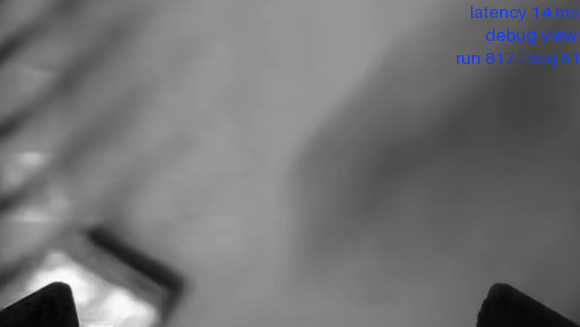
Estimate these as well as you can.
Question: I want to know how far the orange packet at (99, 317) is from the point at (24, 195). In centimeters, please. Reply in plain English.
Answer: Approximately 7.2 centimetres.

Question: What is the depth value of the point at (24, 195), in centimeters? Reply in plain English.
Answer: It's about 21.7 centimetres away.

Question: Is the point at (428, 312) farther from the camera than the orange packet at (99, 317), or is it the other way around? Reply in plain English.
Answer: That's the point at (428, 312).

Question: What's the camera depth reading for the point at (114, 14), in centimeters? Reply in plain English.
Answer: Depth: 20.7 centimetres.

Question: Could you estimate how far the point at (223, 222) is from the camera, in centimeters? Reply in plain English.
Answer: Somewhere near 22.2 centimetres.

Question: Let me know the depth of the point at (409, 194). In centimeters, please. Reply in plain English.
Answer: Approximately 22.4 centimetres.

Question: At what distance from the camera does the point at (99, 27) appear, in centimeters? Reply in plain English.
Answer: Looks like 20.7 centimetres.

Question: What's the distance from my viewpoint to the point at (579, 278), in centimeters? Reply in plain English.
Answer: The camera is 23.1 centimetres from the point at (579, 278).

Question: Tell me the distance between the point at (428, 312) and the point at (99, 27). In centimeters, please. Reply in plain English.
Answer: Straight line: 21.0 centimetres.

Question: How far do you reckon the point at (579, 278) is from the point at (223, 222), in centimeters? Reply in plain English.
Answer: Around 17.8 centimetres, point to point.

